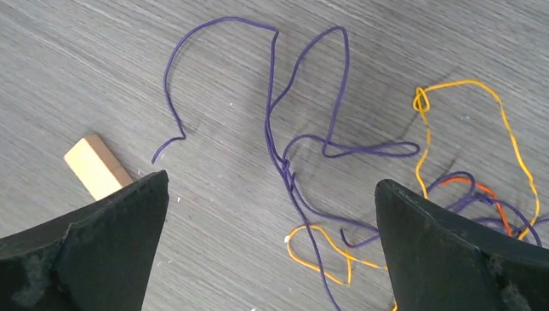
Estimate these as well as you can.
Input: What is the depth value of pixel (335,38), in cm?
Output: ~21.4cm
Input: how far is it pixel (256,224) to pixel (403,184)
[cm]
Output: ~9.9cm
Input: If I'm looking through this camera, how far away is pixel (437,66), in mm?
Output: ~205mm
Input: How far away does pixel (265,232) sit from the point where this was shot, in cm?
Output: ~25.1cm
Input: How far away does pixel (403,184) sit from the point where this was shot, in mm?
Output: ~223mm
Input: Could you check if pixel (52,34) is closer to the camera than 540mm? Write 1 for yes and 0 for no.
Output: 1
